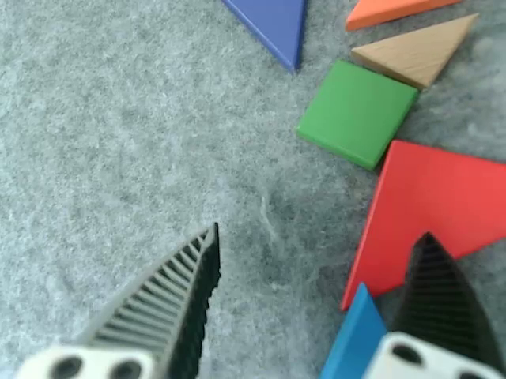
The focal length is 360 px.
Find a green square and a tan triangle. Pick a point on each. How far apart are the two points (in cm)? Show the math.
Green square: at (357, 110), depth ≈ 14.1 cm
Tan triangle: at (413, 57), depth ≈ 14.0 cm
Difference across the image ≈ 3.0 cm
Depth difference = 14.1 − 14.0 = 0.1 cm
Straight-line distance = √(difference across the image² + depth difference²) = √(3.0² + 0.1²) = 3.0 cm
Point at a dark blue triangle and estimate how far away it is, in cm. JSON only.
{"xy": [274, 20], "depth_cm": 15.7}
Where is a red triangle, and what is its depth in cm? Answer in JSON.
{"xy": [445, 193], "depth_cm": 12.8}
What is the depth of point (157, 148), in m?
0.172
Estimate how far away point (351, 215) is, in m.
0.144
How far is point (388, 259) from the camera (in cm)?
12.9
